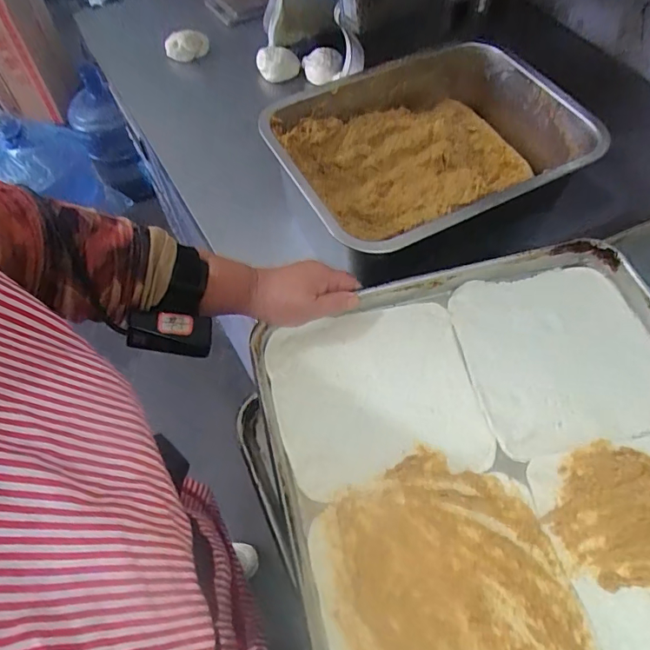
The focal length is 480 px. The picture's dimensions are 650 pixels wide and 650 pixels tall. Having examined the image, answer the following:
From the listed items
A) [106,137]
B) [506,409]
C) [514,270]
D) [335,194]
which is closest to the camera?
[506,409]

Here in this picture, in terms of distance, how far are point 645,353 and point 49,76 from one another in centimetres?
206.3

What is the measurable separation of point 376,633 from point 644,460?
0.270 m

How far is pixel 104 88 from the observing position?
143.2 cm

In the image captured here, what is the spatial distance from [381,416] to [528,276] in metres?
0.233

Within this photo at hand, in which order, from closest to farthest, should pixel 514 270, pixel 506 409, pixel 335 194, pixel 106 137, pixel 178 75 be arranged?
1. pixel 506 409
2. pixel 514 270
3. pixel 335 194
4. pixel 178 75
5. pixel 106 137

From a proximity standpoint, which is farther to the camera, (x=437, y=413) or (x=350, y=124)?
(x=350, y=124)

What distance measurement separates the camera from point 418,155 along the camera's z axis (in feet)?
2.093

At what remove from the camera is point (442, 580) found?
0.385 metres

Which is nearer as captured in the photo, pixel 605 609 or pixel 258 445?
pixel 605 609

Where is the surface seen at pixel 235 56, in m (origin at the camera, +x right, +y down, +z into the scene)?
(-0.161, -0.481, 0.867)

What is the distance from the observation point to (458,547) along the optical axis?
1.298 feet

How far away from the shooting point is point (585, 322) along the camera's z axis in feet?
1.623

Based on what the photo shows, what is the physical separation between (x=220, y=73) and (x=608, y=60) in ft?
2.301

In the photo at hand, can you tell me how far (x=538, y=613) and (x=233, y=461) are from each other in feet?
3.144

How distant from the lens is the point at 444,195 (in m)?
0.605

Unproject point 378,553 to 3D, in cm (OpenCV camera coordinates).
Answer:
(4.4, 18.9, 40.0)

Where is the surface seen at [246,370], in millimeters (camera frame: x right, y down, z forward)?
(-209, 121, 1289)

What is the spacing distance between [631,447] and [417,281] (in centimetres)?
24.5

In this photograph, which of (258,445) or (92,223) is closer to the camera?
(92,223)

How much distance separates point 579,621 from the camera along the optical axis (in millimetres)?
366

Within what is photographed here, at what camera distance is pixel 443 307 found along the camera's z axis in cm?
50.7

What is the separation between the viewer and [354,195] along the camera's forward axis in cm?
61.0
